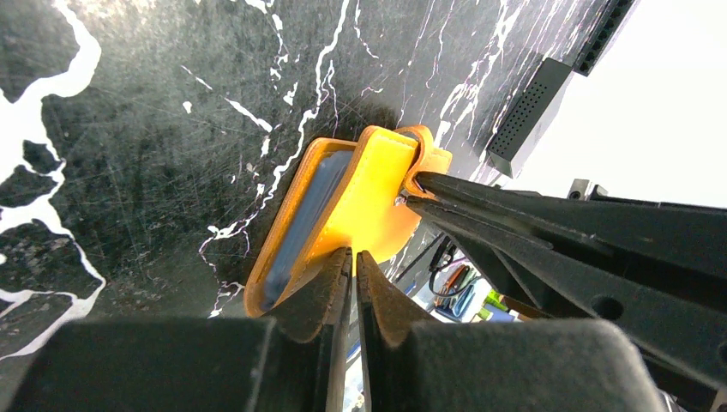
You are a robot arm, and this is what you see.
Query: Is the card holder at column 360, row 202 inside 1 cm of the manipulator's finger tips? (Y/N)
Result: N
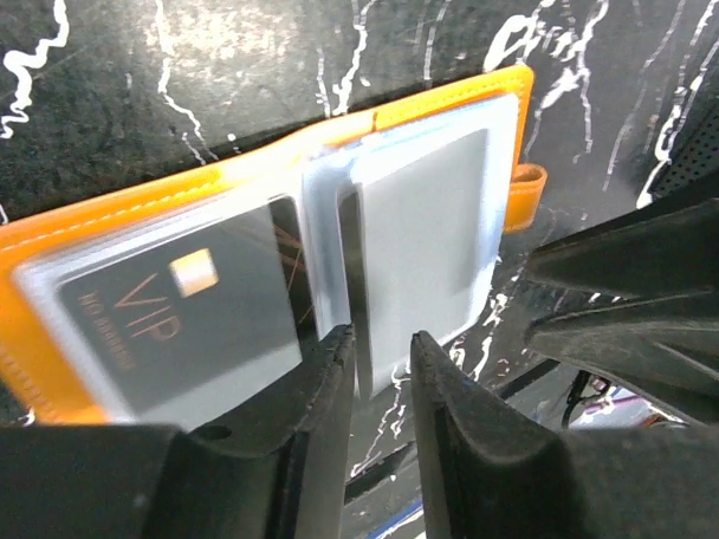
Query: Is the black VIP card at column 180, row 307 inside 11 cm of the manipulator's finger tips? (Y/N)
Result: Y
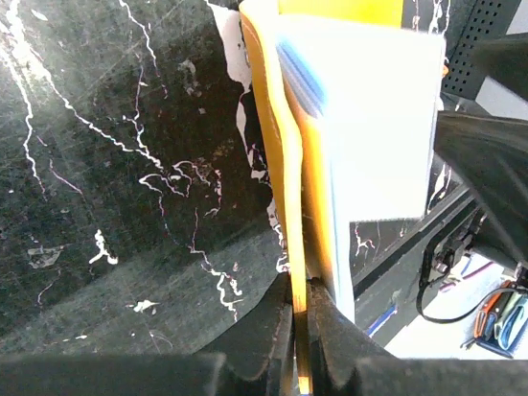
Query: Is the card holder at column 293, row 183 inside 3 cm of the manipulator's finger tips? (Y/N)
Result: N
